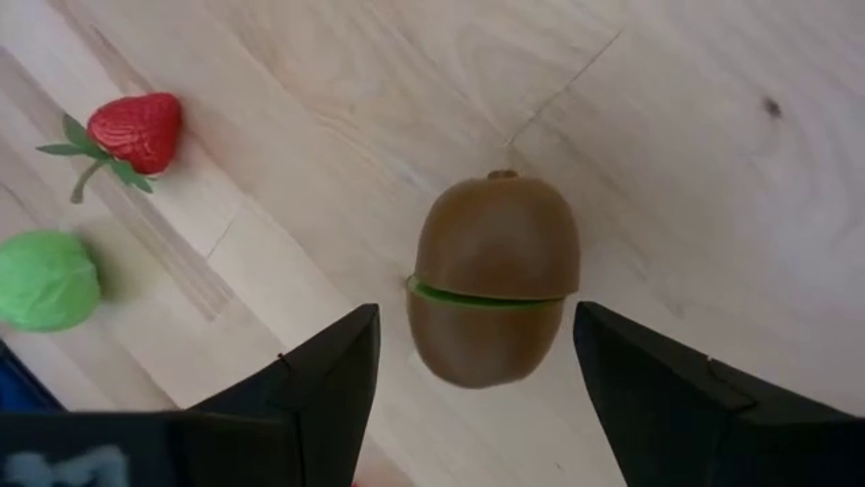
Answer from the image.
Check whether the green ball sits less than 30 cm away from the jaw tips. -> yes
How deep is the toy kiwi relative to the fingertips, in the gripper's pointing direction (centimetres)? -> 1.0 cm
Please estimate how far the toy strawberry lies ahead of the gripper tips along its pointing axis. (Unit: centimetres) -> 7.7 cm
